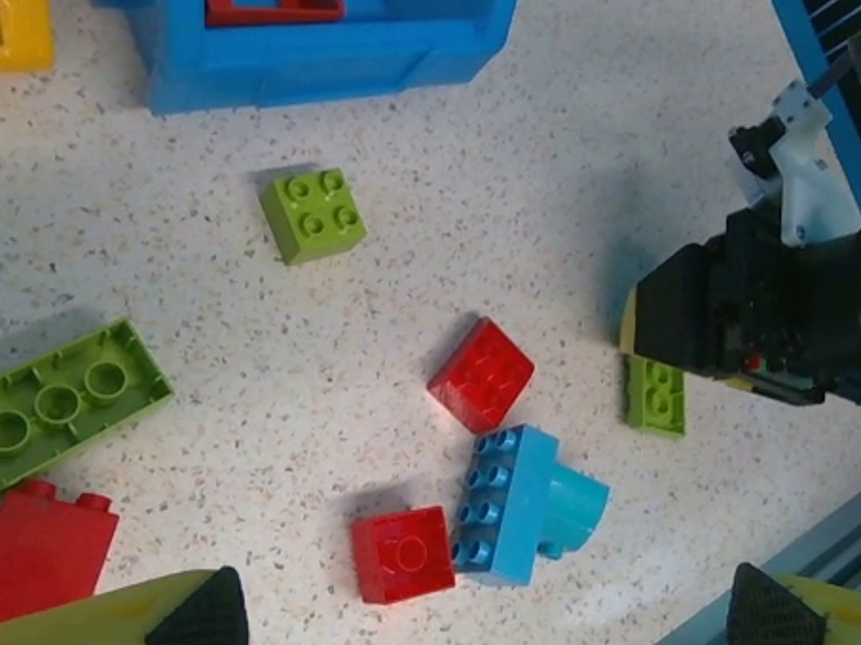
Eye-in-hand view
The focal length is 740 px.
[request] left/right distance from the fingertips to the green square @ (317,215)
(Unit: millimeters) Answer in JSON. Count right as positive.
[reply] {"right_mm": -70}
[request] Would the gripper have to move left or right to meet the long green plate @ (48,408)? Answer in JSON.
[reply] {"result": "left"}
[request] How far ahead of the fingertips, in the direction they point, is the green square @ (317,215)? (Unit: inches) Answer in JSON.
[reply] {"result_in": 8.7}
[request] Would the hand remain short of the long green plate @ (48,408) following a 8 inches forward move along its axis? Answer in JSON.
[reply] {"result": false}
